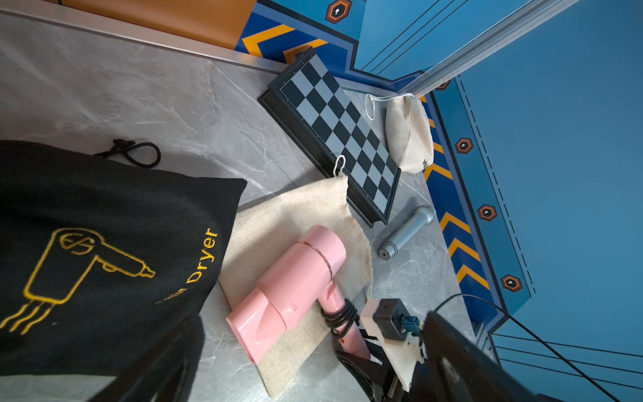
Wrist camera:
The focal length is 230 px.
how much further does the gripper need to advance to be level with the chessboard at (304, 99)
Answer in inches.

About 13.7 inches

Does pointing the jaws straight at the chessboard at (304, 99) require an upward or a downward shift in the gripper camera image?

Up

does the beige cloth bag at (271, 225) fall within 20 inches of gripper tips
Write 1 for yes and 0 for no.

1

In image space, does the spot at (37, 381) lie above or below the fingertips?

Below

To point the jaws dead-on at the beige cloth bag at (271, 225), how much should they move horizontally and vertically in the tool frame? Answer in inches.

Left 2.5 inches / down 3.7 inches

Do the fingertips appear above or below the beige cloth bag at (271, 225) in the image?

Below

